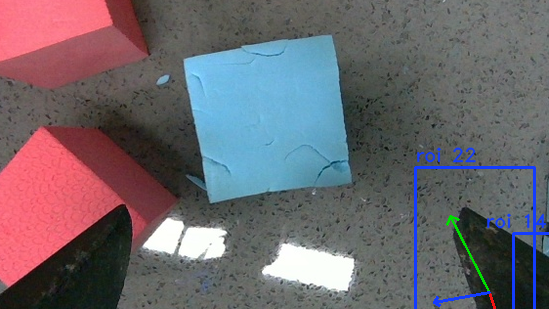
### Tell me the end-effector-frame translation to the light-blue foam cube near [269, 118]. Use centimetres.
Left: 0.4 cm, up: 0.0 cm, forward: 6.2 cm.

